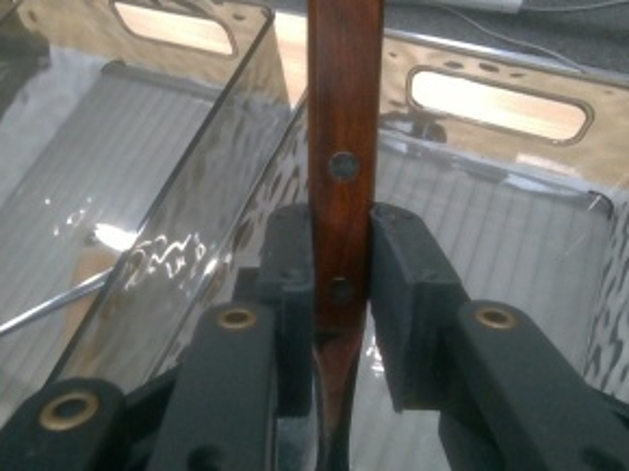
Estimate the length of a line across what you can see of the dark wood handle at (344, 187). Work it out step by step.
Physical size ≈ 1.2 cm
Opposite edges: (309, 187), (374, 187)
Size in the image = 374 - 309 = 65 px
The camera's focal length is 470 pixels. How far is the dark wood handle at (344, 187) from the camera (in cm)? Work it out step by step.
Depth = focal length × physical size / size in the image = 470 × 1.2 / 65 = 8.7 cm
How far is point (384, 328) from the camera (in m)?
0.084
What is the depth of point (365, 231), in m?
0.088
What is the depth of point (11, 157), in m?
0.295
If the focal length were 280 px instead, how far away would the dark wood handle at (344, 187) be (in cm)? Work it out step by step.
Depth = focal length × physical size / size in the image = 280 × 1.2 / 65 = 5.2 cm
